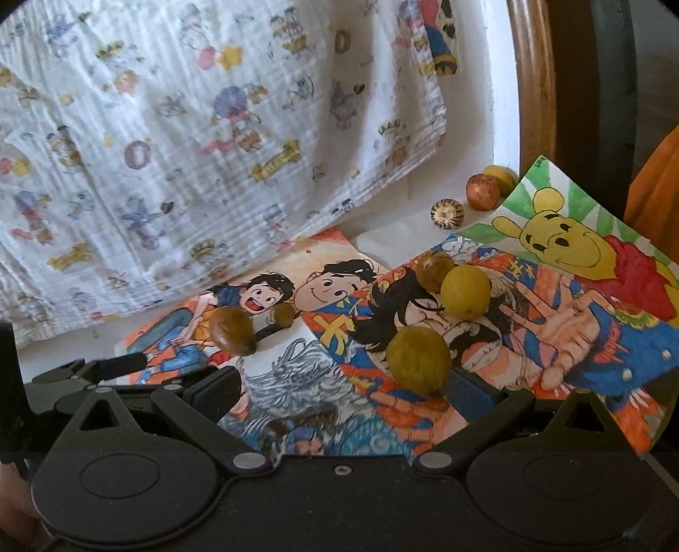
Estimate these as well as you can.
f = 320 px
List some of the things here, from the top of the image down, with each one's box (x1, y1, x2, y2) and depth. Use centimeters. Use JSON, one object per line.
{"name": "colorful painting", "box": [458, 157, 679, 326], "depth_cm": 43.0}
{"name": "yellow-green round fruit", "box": [483, 165, 518, 197], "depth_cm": 49.3}
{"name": "brown round fruit", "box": [466, 174, 501, 211], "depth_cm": 47.1}
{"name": "colorful painting", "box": [116, 229, 386, 385], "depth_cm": 44.9}
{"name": "colorful painting", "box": [303, 235, 679, 453], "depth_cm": 28.5}
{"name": "yellow-green round fruit", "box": [414, 251, 456, 293], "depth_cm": 35.2}
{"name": "yellow-green round fruit", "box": [441, 265, 491, 320], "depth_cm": 30.6}
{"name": "colorful painting", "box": [219, 318, 410, 459], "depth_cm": 29.1}
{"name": "yellow-green round fruit", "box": [386, 326, 452, 398], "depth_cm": 24.7}

